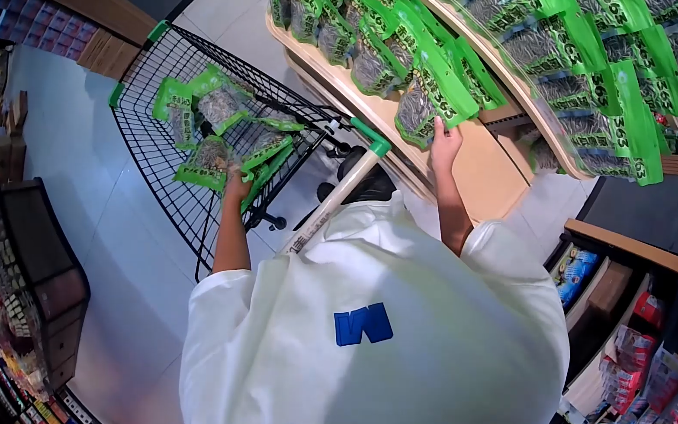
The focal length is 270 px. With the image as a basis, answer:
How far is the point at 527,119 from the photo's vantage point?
0.49 meters

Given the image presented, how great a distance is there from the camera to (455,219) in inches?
18.24

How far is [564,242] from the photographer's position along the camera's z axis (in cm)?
140.9

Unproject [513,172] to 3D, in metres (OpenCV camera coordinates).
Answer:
(0.527, -0.111, 0.672)

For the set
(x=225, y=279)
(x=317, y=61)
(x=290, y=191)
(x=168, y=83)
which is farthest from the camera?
(x=290, y=191)

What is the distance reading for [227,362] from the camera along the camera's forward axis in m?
0.20

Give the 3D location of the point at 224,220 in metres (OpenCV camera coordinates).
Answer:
(-0.235, 0.019, 0.510)

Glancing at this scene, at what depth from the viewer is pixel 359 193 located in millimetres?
628

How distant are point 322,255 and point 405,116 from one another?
401 millimetres

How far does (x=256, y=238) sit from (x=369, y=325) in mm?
1170

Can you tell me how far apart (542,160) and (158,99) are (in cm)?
138.6

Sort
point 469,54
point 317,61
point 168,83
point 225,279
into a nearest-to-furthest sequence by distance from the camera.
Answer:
point 225,279 < point 469,54 < point 317,61 < point 168,83

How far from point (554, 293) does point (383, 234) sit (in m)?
0.25

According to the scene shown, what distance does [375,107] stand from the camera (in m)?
0.74

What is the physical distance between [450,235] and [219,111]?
823mm

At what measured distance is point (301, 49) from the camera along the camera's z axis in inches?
26.00

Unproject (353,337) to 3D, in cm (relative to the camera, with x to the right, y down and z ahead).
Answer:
(1.3, 11.7, 22.9)

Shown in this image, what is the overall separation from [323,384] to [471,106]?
1.602ft

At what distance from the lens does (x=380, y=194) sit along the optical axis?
23.50 inches

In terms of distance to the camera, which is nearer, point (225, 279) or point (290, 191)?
point (225, 279)

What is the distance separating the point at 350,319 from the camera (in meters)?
0.25

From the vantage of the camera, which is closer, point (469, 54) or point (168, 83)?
point (469, 54)

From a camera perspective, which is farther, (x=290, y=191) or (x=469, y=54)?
(x=290, y=191)
